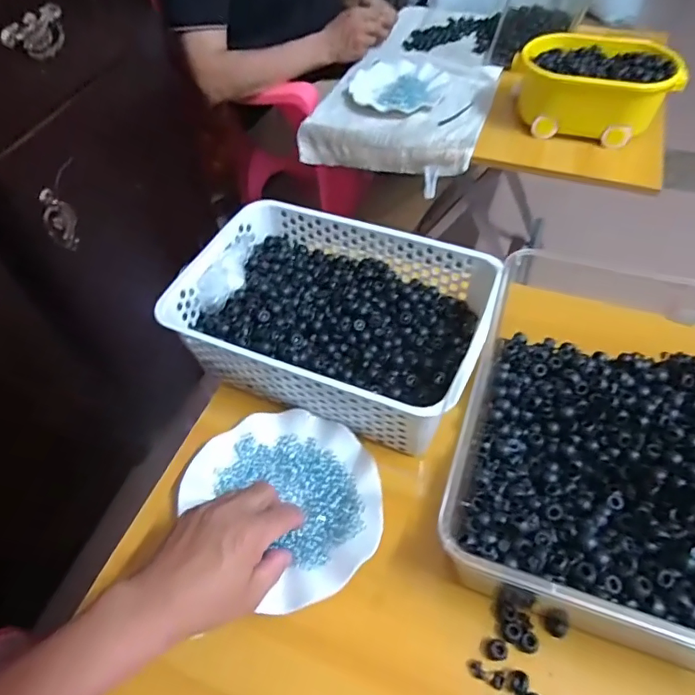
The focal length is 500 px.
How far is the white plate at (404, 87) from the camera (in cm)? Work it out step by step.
Edges: (349, 82), (444, 91)
Real span ≈ 18.2 cm
Span in pixels = sqrt((444 - 349)^2 + (91 - 82)^2) = 95 px
Depth = focal length * real span / span in pixels = 500 * 18.2 / 95 = 95.8 cm
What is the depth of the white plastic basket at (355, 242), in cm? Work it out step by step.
Edges: (176, 277), (464, 392)
Real span ≈ 33.6 cm
Span in pixels = sqrt((464 - 176)^2 + (392 - 277)^2) = 310 px
Depth = focal length * real span / span in pixels = 500 * 33.6 / 310 = 54.2 cm
